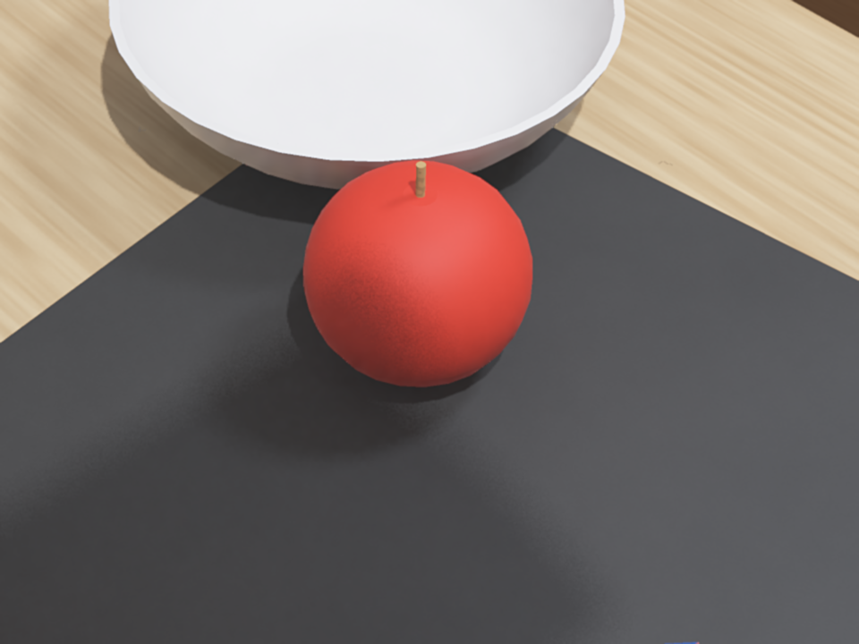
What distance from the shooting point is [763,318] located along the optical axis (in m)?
0.499

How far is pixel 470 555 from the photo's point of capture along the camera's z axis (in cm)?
43.7

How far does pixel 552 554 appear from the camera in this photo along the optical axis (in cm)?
43.8

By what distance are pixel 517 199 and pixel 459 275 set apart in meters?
0.099

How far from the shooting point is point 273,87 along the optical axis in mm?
561

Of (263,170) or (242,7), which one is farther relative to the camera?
(242,7)

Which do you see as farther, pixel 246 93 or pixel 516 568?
pixel 246 93

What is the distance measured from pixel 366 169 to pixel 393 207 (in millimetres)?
42

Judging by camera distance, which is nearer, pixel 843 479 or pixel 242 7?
pixel 843 479

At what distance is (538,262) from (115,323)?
0.125 m

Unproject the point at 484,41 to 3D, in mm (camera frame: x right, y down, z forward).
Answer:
(18, -94, 577)

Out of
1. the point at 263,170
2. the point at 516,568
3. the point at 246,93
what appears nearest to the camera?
the point at 516,568

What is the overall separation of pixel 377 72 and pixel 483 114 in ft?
0.133

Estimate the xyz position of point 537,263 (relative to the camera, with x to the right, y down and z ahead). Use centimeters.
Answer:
(3.2, -1.7, 51.3)

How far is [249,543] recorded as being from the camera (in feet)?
1.438

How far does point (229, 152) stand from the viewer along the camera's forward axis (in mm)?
498

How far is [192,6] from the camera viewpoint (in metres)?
0.565

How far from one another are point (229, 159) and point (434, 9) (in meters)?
0.097

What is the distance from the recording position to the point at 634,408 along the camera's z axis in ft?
1.553

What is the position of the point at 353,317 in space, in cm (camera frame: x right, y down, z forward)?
(-1.9, -0.1, 44.4)

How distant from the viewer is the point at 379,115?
0.553 metres

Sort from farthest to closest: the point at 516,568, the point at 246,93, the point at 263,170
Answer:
the point at 246,93 → the point at 263,170 → the point at 516,568

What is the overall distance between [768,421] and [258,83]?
0.203 meters
